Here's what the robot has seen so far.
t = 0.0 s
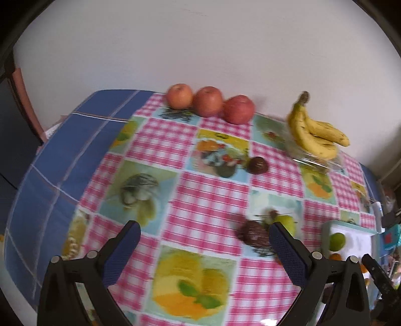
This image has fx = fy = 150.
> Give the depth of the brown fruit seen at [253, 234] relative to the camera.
The distance between the lens and the brown fruit seen at [253, 234] is 194 mm.
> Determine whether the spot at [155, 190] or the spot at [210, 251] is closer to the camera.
Comparing how far the spot at [155, 190] and the spot at [210, 251] are from the camera, the nearer is the spot at [210, 251].
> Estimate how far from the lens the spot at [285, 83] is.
The distance from the camera to the spot at [285, 83] is 307 mm.
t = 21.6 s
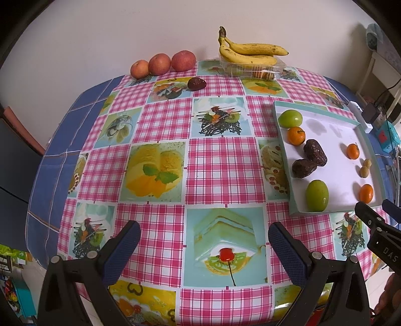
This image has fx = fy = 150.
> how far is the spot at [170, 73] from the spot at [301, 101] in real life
The estimated distance from the spot at [170, 73] to the spot at [301, 101] is 398 mm.
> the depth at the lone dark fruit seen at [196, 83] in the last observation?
The range from the camera to the lone dark fruit seen at [196, 83] in the last observation is 310 mm.
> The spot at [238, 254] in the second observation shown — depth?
The z-distance from the camera to the spot at [238, 254] in the second observation shown is 184 mm.
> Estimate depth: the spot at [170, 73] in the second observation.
The depth of the spot at [170, 73] in the second observation is 409 mm.
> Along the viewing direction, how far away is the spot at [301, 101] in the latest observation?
The camera sees the spot at [301, 101] in the latest observation at a depth of 293 mm.
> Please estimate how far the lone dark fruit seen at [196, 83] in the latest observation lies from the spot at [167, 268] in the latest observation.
Measured point to point, the lone dark fruit seen at [196, 83] in the latest observation and the spot at [167, 268] in the latest observation are 366 mm apart.
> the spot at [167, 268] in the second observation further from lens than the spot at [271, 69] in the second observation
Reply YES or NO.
NO.
